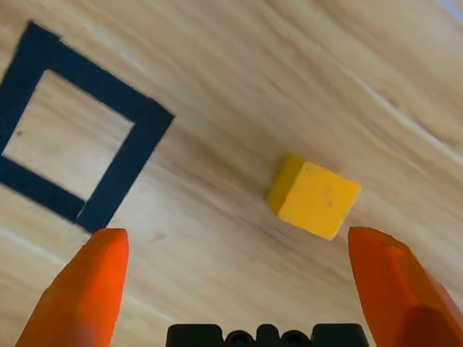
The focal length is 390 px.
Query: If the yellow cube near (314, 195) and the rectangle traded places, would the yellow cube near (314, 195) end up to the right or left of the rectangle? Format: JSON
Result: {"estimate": "left"}
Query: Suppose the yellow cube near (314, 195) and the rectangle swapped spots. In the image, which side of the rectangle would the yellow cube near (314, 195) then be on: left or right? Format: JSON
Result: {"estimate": "left"}
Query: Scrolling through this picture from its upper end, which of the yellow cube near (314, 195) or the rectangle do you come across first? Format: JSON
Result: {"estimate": "the rectangle"}
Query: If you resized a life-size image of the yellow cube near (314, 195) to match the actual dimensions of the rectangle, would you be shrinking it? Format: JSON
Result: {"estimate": "no"}
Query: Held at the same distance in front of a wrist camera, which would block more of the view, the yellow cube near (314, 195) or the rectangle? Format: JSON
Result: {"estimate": "the rectangle"}
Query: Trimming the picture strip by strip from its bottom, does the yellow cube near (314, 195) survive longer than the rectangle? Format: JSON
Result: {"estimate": "no"}
